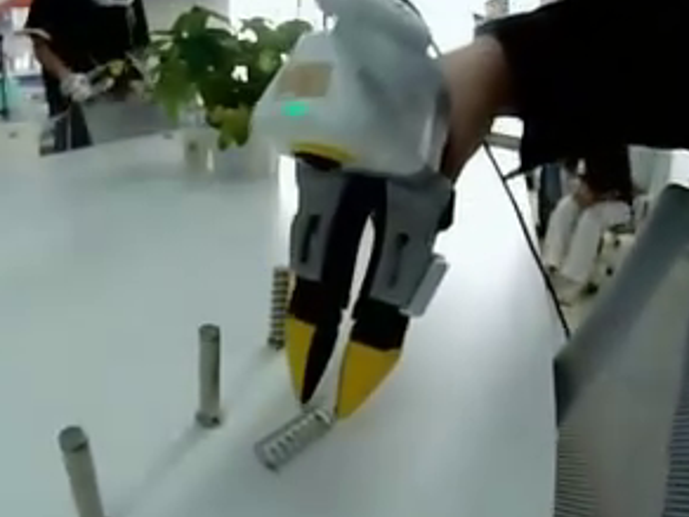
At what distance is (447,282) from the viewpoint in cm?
49.9

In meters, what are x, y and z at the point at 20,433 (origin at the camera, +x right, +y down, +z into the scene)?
(-0.174, 0.096, 0.219)

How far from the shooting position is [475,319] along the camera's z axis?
1.389ft

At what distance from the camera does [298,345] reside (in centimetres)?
26.2

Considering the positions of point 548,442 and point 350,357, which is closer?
point 350,357

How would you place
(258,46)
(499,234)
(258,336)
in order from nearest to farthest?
(258,336)
(499,234)
(258,46)

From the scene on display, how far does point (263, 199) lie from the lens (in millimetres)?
766

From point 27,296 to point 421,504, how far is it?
1.220 ft

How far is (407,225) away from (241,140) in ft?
2.251

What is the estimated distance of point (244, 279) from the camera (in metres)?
0.456

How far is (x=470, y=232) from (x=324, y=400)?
0.452 meters

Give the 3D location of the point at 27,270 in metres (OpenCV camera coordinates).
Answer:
(-0.319, 0.007, 0.434)

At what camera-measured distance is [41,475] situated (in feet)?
0.640

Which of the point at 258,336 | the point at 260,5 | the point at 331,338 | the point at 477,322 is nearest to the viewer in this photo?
the point at 331,338

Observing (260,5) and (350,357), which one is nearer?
(350,357)

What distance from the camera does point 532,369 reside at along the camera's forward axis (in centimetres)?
35.2

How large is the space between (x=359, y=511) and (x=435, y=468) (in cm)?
5.3

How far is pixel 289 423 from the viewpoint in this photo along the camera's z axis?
265 mm

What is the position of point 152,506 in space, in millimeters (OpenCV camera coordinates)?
(-83, 113, 195)

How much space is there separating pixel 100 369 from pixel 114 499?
119 mm

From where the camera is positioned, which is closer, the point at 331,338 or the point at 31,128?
the point at 331,338

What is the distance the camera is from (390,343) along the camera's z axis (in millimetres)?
241

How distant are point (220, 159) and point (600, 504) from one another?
0.828 m
